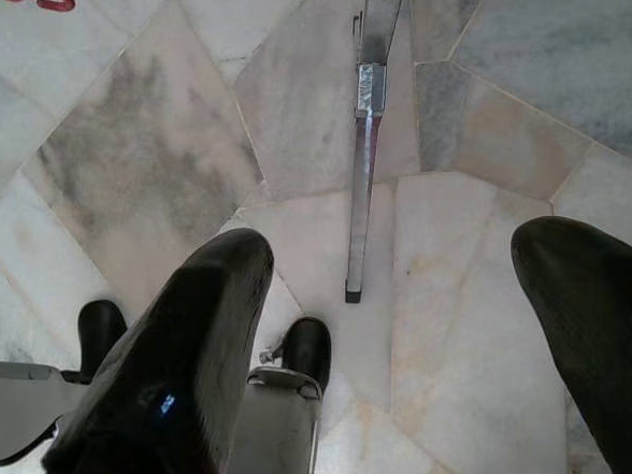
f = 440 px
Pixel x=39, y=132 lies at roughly 68.6 cm from the camera.
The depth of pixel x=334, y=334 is 64.4 cm.
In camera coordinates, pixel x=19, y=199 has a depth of 68.2 cm.
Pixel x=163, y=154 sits 67.1 cm from the camera.
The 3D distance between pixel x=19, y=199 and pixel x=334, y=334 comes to 53.2 cm.
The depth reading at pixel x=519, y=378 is 62.4 cm.
